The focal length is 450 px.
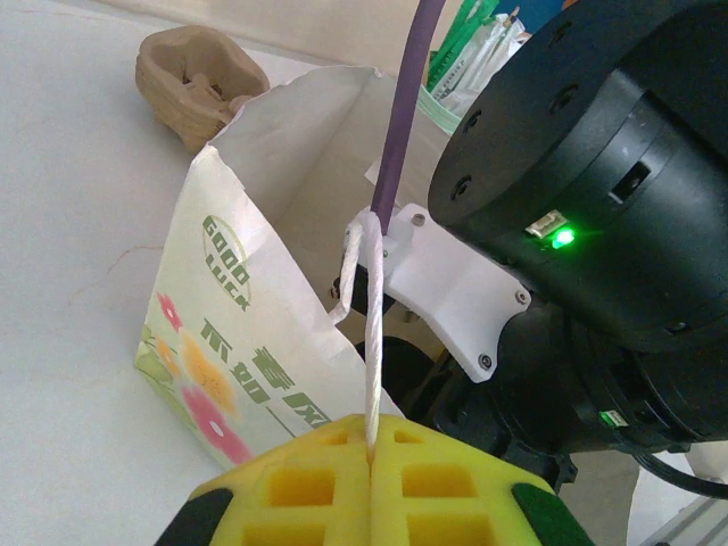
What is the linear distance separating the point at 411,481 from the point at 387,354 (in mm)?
187

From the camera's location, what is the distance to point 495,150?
0.09 metres

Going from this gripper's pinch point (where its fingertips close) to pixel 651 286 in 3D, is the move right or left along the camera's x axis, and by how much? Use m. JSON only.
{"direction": "right", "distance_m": 0.055}

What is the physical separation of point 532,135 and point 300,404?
5.11 inches

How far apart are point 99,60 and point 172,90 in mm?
142

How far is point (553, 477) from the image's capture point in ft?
0.56

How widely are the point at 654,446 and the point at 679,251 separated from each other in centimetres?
8.4

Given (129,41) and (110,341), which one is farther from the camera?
(129,41)

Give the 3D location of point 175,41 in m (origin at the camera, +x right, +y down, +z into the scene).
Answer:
(-0.176, -0.215, 0.412)

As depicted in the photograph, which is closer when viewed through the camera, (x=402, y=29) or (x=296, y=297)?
(x=296, y=297)

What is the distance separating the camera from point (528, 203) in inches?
3.13

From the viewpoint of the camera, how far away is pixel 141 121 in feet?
1.47

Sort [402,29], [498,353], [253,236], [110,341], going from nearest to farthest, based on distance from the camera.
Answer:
1. [253,236]
2. [498,353]
3. [110,341]
4. [402,29]

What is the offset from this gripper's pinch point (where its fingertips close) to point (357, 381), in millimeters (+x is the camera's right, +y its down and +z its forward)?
(-4, 1, 54)

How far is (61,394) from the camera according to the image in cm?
31.4

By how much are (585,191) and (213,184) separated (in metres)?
0.10

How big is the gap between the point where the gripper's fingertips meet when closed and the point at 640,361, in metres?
0.08

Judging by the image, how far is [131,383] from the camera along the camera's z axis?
33.9 centimetres

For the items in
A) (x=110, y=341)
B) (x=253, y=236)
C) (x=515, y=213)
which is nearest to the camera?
(x=515, y=213)

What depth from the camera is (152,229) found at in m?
0.40

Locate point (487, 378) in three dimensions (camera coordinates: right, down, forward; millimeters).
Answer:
(46, 39, 166)

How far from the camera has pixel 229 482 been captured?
65 millimetres

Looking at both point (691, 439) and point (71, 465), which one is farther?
point (71, 465)

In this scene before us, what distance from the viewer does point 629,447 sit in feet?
0.47

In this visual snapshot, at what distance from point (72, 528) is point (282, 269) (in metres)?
0.27

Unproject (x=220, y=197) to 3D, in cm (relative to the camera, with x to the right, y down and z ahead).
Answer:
(-4.5, -2.3, 13.8)

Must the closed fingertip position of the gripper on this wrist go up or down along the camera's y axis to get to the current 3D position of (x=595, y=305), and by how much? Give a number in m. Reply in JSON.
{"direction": "up", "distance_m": 0.028}
